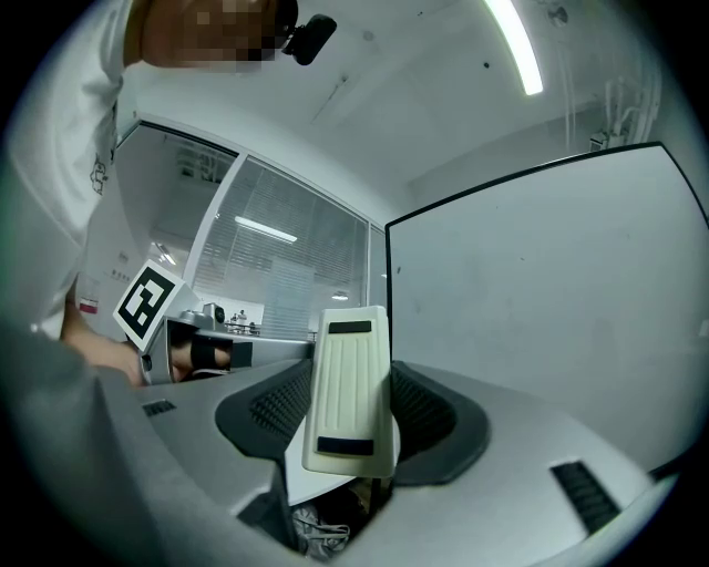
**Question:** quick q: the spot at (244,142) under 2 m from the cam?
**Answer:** yes

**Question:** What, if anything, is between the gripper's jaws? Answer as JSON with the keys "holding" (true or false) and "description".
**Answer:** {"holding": true, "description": "a pale cream, ridged rectangular object with a dark strip near each end"}

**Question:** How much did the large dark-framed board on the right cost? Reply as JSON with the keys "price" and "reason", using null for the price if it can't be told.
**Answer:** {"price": null, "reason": "The photo does not show what the board cost."}

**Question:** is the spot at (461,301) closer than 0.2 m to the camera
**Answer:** no

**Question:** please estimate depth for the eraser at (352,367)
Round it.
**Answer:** 0.11 m

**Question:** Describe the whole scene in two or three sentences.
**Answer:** This is a fisheye view of an indoor room with white walls, a bright ceiling light and windows with blinds. A large board with a dark frame stands on the right, and a person in a white top is on the left near a device with a black-and-white square marker. Gripper jaws fill the lower part of the view.

